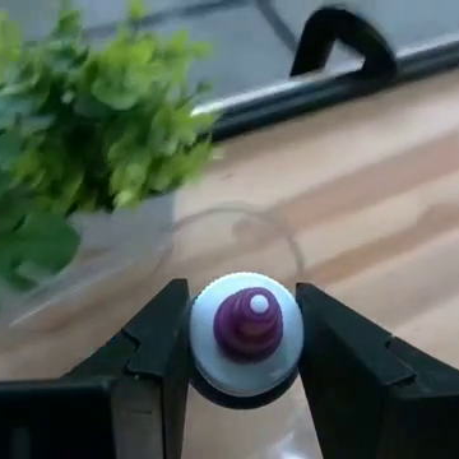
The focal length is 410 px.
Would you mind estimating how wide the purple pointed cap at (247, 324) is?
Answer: About 1.4 centimeters, judging by the image.
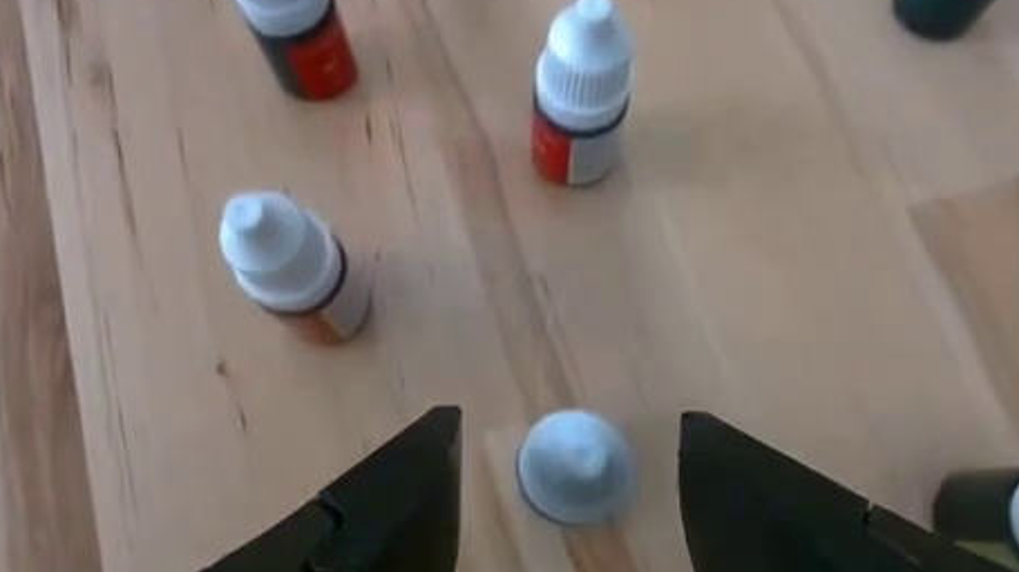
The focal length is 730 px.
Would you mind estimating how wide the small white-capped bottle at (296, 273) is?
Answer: About 1.7 centimeters, judging by the image.
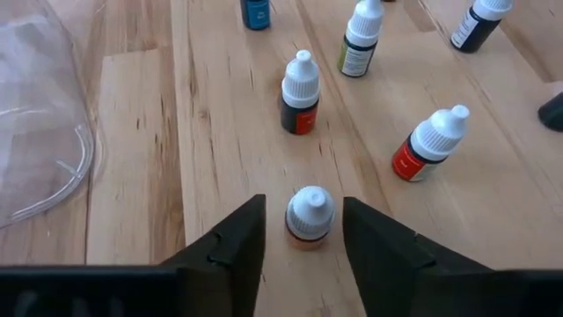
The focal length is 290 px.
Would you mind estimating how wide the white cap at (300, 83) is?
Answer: About 1.5 centimeters, judging by the image.
